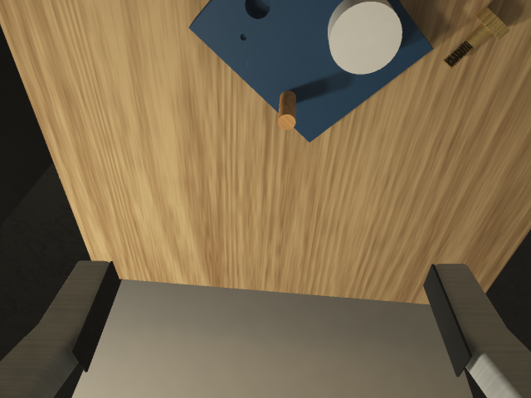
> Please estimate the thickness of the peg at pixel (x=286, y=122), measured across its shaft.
1.5 centimetres.
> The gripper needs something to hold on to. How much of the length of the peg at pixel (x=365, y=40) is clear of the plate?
2.6 centimetres.
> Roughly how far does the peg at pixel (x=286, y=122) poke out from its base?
4.5 centimetres.
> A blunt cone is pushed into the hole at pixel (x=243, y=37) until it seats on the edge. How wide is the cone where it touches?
0.6 centimetres.
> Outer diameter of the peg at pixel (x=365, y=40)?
5.4 centimetres.
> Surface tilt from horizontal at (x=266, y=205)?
0°.
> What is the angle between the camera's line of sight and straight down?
41°.
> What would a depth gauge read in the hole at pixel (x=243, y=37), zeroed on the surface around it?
0.3 centimetres.
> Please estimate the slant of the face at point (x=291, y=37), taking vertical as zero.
90°.
